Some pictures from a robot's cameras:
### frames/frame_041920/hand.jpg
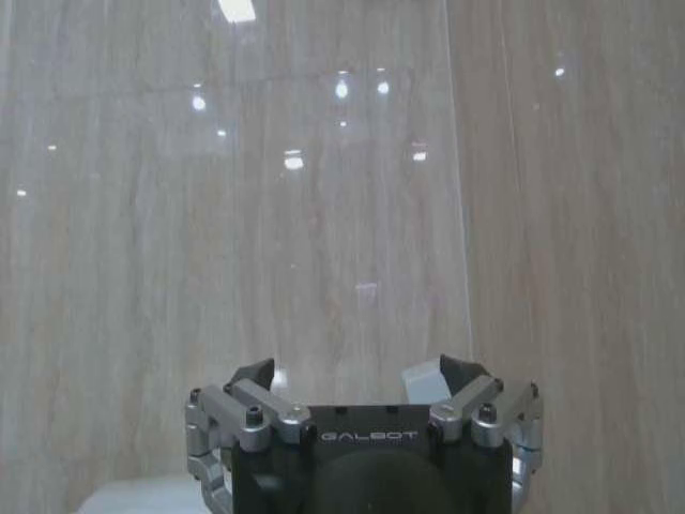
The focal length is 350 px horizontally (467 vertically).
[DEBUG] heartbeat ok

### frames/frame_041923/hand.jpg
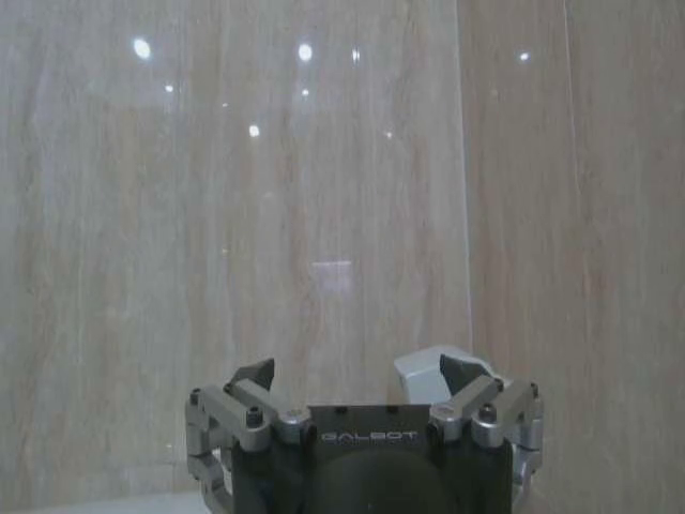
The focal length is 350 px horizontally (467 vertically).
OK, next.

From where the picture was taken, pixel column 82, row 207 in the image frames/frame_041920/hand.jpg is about 582 mm away.
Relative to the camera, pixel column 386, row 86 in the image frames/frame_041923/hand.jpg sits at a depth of 455 mm.
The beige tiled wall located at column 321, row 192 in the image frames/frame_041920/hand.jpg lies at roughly 564 mm from the camera.
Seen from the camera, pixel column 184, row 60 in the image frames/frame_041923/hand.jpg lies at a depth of 441 mm.
